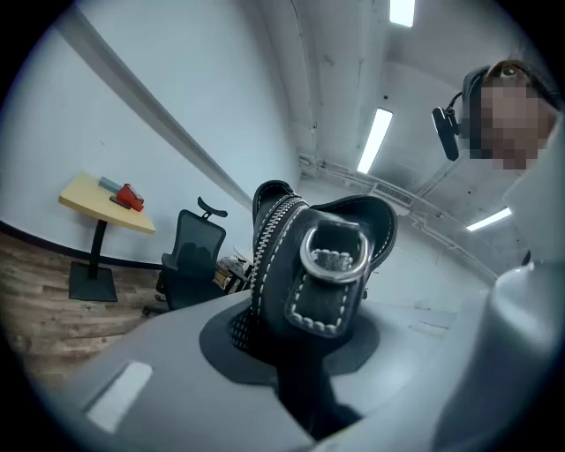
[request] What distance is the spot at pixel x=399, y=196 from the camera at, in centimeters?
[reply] approximately 212 centimeters
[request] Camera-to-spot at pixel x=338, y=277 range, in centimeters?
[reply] approximately 6 centimeters
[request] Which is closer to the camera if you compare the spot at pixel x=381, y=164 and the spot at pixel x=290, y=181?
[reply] the spot at pixel x=381, y=164
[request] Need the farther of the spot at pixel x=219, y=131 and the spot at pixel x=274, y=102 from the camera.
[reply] the spot at pixel x=274, y=102
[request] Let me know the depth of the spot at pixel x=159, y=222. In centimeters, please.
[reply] approximately 109 centimeters
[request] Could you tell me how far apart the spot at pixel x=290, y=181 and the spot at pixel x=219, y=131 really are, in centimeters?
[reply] approximately 206 centimeters
